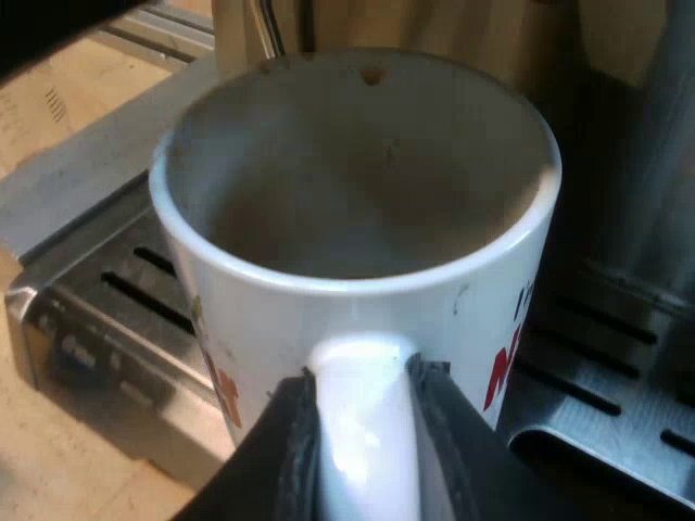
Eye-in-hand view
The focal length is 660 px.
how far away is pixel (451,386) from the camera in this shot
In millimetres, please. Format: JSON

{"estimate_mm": 101}

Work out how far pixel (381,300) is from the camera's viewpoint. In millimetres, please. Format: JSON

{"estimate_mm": 109}

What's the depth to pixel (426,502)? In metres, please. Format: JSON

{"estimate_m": 0.092}

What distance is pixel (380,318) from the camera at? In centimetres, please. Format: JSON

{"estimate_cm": 11.1}

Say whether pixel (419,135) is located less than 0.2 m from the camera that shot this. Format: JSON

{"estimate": true}

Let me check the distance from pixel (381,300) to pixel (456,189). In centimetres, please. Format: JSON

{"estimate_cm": 7.1}

